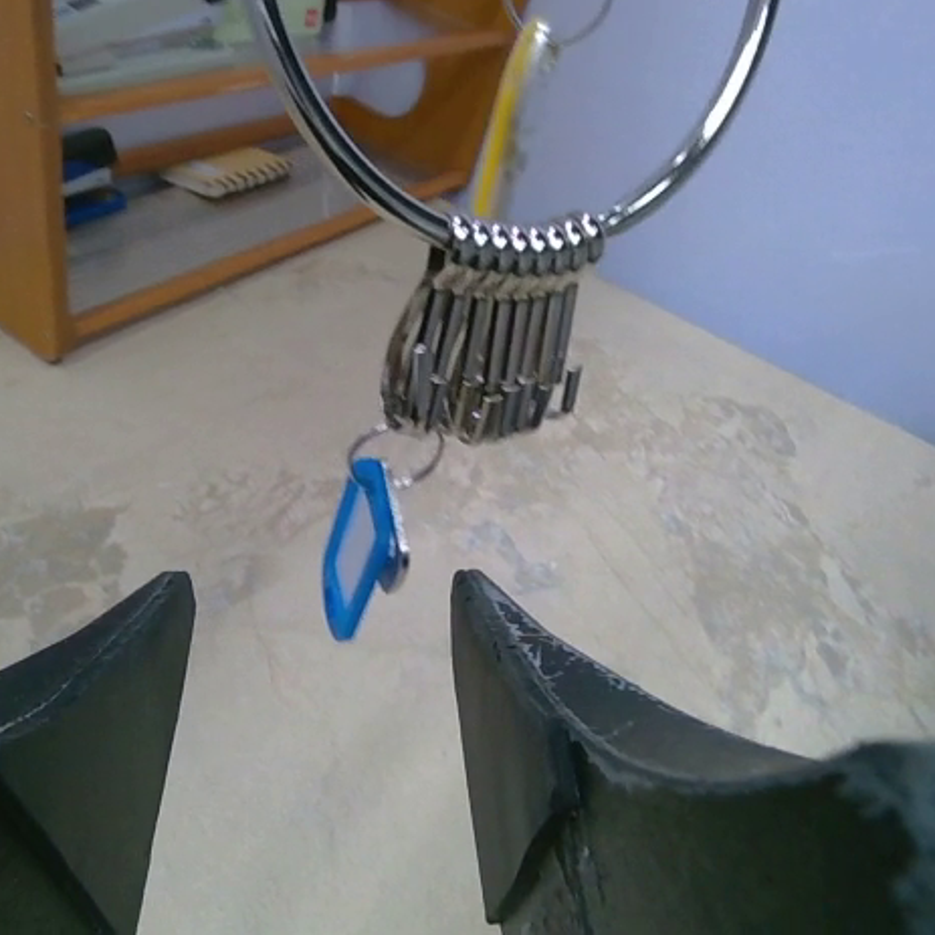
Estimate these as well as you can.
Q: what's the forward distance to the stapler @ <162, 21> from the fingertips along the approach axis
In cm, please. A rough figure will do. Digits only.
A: 42
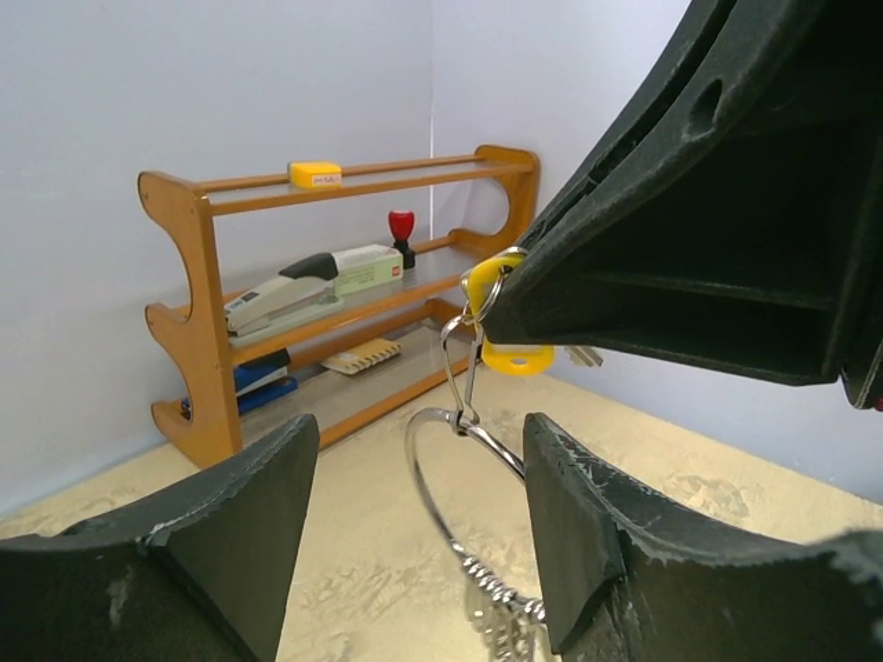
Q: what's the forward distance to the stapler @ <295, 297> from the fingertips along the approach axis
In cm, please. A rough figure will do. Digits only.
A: 32
